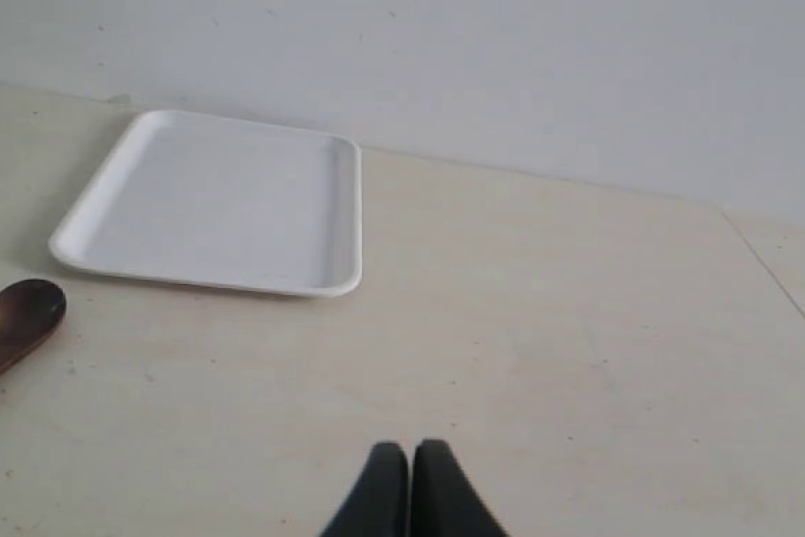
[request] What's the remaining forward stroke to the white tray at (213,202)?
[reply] 42.2 cm
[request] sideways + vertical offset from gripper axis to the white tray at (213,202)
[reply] left 15.0 cm / down 3.7 cm
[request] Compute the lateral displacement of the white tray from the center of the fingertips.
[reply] left 15.0 cm
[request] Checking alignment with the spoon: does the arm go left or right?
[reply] left
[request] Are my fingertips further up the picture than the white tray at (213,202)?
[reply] no
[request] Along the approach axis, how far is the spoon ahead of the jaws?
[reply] 25.0 cm
